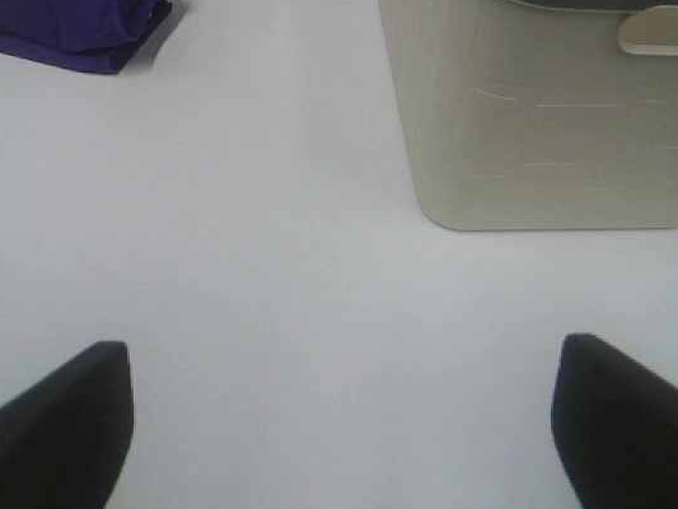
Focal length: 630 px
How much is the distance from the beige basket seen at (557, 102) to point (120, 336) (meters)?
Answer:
roughly 0.282m
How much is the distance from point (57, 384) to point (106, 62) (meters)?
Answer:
roughly 0.473m
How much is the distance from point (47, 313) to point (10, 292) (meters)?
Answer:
roughly 0.030m
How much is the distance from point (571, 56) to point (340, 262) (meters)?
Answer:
roughly 0.189m
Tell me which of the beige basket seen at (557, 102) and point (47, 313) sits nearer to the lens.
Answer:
the beige basket seen at (557, 102)
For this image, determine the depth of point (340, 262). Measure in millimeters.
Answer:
roughly 419mm
